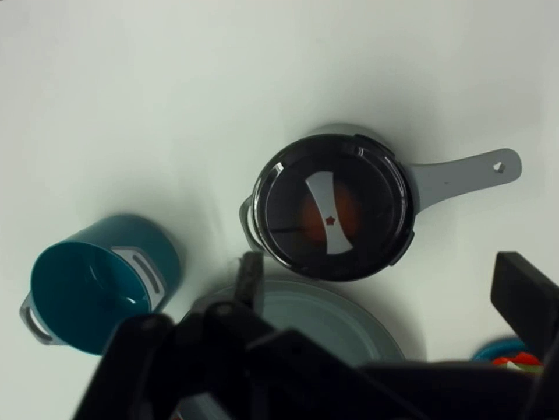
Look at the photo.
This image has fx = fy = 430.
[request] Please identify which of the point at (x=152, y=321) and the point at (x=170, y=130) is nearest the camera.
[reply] the point at (x=152, y=321)
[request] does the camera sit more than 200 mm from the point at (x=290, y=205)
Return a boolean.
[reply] true
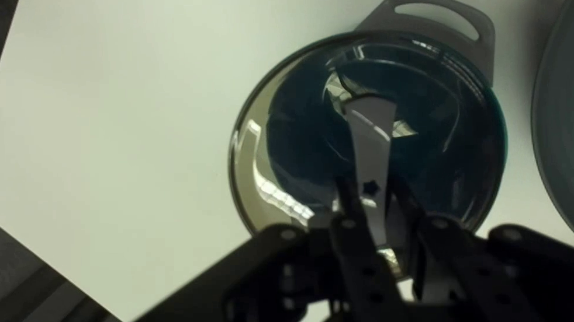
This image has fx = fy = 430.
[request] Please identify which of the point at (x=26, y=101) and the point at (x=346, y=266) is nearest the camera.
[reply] the point at (x=346, y=266)
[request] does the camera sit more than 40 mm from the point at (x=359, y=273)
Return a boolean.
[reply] true
